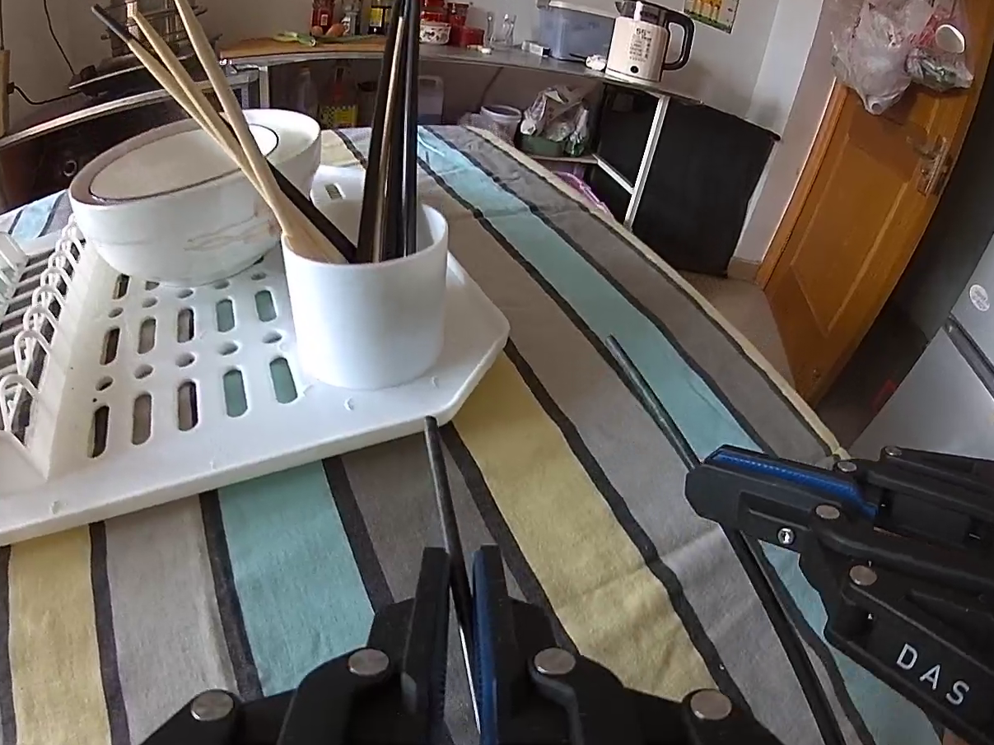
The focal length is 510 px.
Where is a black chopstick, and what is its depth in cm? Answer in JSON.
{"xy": [371, 212], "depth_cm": 19.9}
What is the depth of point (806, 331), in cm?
141.8
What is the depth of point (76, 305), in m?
0.231
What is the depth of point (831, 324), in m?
1.258
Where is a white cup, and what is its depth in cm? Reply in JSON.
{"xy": [366, 323], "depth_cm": 18.6}
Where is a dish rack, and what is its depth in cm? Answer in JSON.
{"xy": [64, 390], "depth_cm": 19.6}
